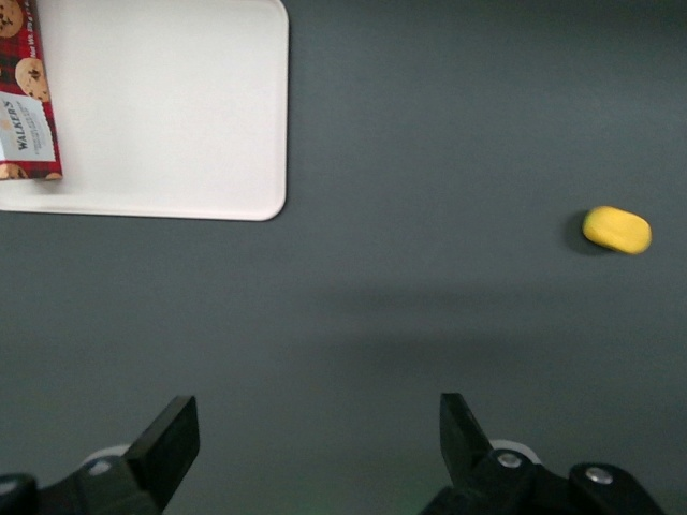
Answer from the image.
Please tell me the depth of the tray at (x=181, y=118) as seen from the camera. [centimetres]
Approximately 52.0 cm
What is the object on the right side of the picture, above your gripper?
A small yellow rounded object
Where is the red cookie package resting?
It is on the white tray.
Distance of the tray at (x=181, y=118) relative to the point at (x=644, y=106) (centimetres)?
Approximately 59.3 cm
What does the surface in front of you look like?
It is a plain, smooth, dark grey surface.
Would you say the point at (x=378, y=460) or the point at (x=644, y=106) is farther from the camera?
The point at (x=378, y=460)
What is the distance between the camera and the point at (x=570, y=101) (centimetres)?
Approximately 53.2 cm
